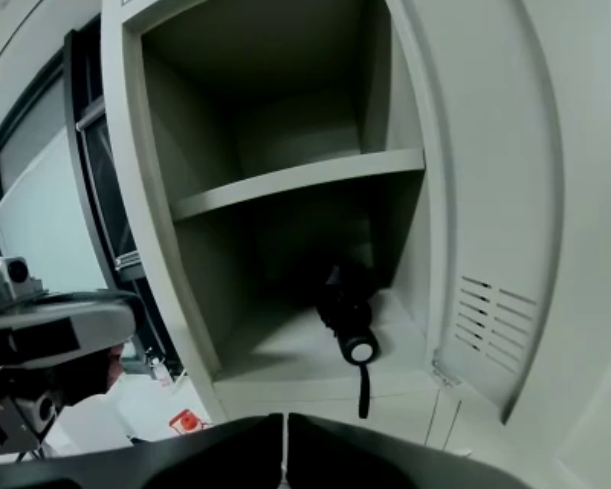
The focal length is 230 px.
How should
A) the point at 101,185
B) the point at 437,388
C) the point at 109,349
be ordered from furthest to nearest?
the point at 101,185 → the point at 437,388 → the point at 109,349

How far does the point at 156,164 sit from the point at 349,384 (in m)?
0.306

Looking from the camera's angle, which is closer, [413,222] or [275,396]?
[275,396]

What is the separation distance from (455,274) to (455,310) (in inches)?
1.33

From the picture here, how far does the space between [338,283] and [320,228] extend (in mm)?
310

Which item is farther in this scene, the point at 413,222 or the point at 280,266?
the point at 280,266

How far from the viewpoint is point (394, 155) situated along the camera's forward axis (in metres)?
0.225

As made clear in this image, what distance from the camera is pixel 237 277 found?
432 millimetres

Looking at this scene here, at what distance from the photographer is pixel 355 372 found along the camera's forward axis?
0.221m

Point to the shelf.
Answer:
[297,184]

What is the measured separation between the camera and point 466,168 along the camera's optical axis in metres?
0.161

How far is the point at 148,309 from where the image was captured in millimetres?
1114

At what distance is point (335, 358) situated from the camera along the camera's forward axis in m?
0.252

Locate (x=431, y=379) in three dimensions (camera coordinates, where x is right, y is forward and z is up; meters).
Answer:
(0.139, 0.203, -0.135)

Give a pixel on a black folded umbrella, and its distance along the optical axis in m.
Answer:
(345,312), 0.273 m

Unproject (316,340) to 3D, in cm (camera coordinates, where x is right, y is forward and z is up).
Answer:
(1.8, 29.9, -13.0)

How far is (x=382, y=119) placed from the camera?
0.346 meters

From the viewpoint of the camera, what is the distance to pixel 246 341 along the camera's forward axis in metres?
0.314

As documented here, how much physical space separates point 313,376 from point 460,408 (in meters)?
0.187
